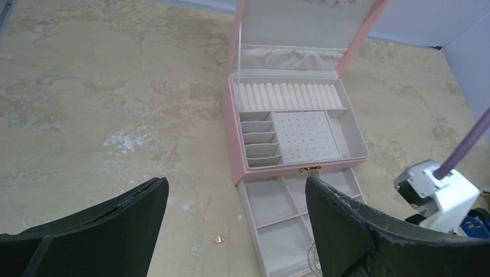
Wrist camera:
The left-right offset of the box lid near (306, 22) with respect to the end effector is 0.099 metres right.
The forward offset of the box lid near (306, 22) from the gripper's fingertips along the approach axis is 0.320 metres.
